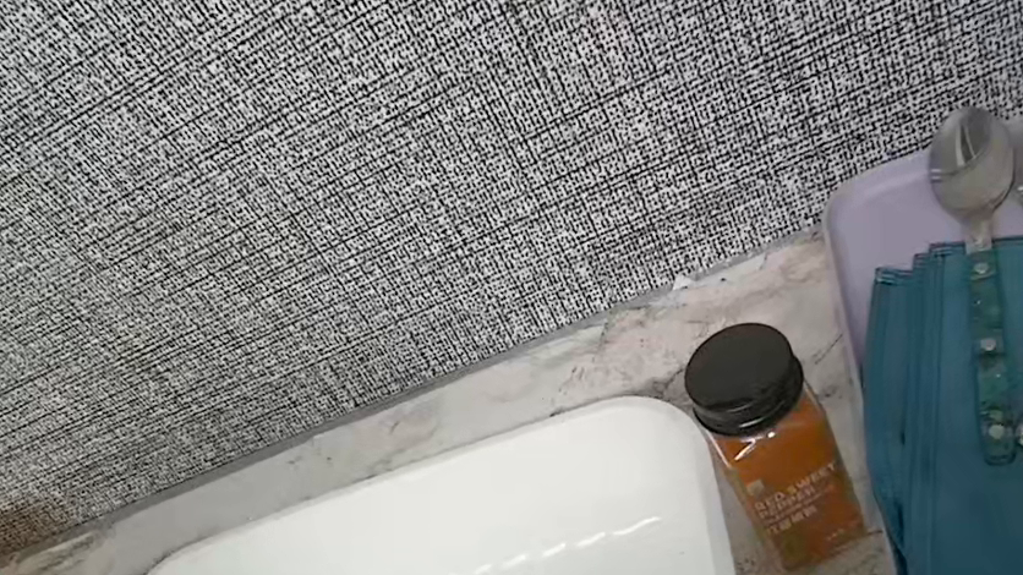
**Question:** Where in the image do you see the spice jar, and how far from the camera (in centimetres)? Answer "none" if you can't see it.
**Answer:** 776,452, 32 cm

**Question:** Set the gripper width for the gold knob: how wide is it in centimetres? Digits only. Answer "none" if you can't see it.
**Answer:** none

